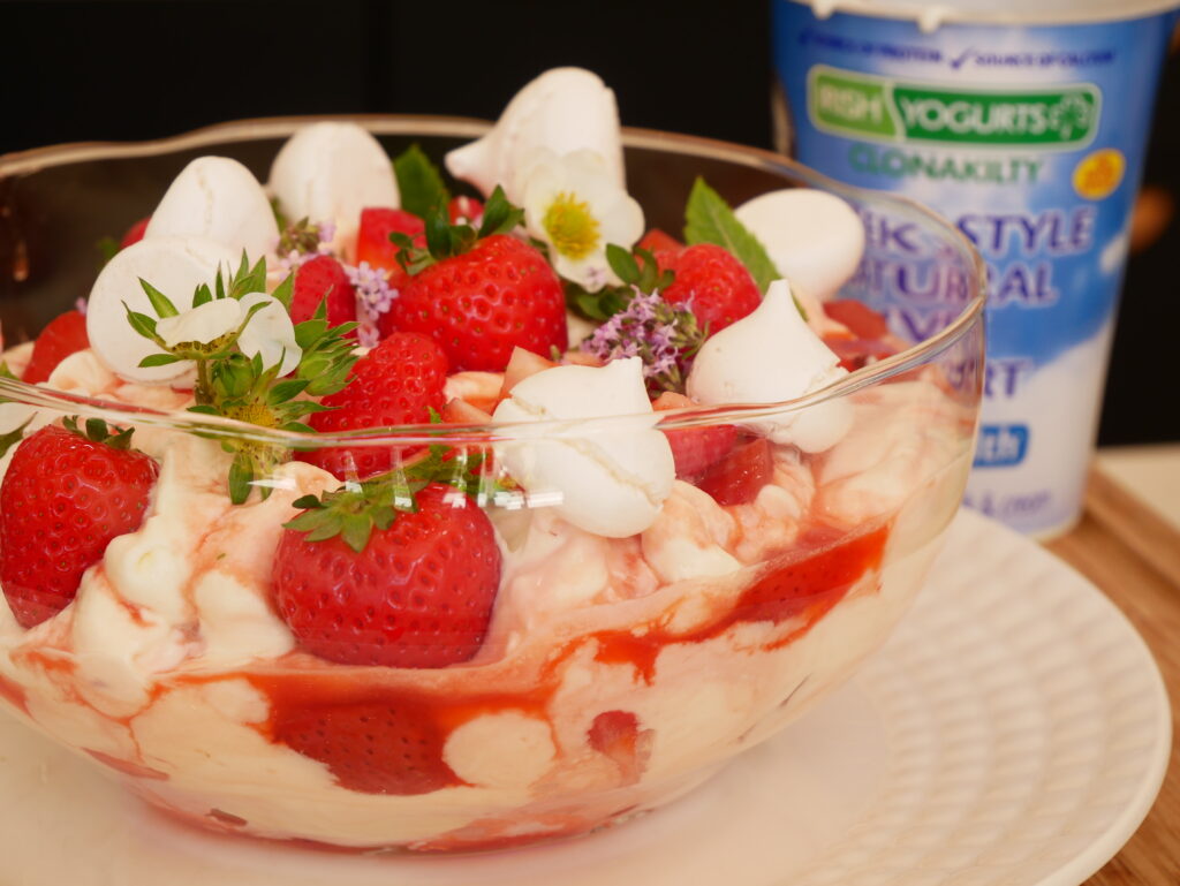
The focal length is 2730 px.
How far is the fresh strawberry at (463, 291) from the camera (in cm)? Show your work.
Edge pixels: (382, 333), (567, 333)
Real size ≈ 3.5 cm
Apparent size = 567 − 382 = 185 px
Depth = focal length × real size / apparent size = 2730 × 3.5 / 185 = 51.6 cm
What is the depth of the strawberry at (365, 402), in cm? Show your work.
Edge pixels: (431, 340), (333, 475)
Real size ≈ 3.0 cm
Apparent size = √((431 − 333)² + (475 − 340)²) = 167 px
Depth = focal length × real size / apparent size = 2730 × 3.0 / 167 = 49.0 cm
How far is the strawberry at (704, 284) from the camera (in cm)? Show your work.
Edge pixels: (666, 252), (745, 316)
Real size ≈ 2.1 cm
Apparent size = √((745 − 666)² + (316 − 252)²) = 102 px
Depth = focal length × real size / apparent size = 2730 × 2.1 / 102 = 56.2 cm
